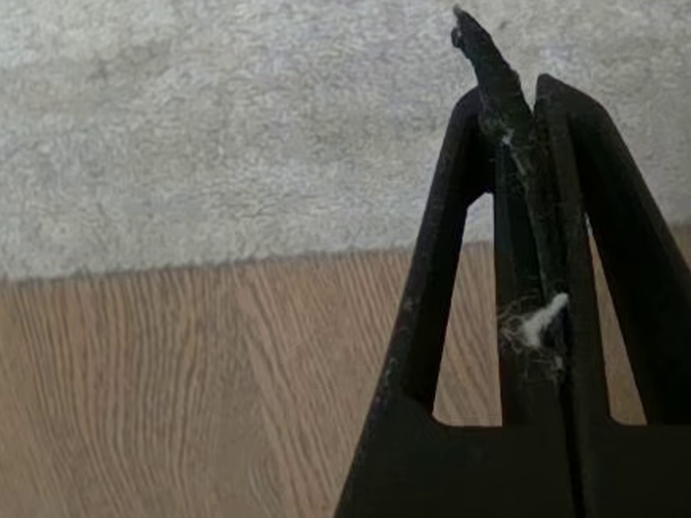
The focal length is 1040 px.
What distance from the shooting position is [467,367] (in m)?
0.553

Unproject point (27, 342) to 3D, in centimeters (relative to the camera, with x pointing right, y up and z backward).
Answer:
(-16.7, -4.3, -57.3)

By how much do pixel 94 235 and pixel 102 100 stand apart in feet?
0.236

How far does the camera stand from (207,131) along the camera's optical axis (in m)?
0.494

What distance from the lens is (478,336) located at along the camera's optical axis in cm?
54.3

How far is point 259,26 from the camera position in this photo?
46.6 cm

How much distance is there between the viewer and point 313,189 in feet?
1.652

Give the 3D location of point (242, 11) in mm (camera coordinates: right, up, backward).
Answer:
(-46, 112, -464)

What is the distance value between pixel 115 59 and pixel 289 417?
0.219m

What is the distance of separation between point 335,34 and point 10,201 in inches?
7.27

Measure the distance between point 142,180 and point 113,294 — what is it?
2.89 inches

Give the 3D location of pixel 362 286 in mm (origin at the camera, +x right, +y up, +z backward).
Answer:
(10, -13, -537)

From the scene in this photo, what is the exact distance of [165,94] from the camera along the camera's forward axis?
1.598ft

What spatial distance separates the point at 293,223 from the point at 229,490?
0.604ft

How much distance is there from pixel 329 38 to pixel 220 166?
0.084 m

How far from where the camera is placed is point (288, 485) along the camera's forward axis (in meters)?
0.607

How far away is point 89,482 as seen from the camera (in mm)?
620

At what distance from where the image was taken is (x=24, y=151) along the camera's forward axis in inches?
20.08
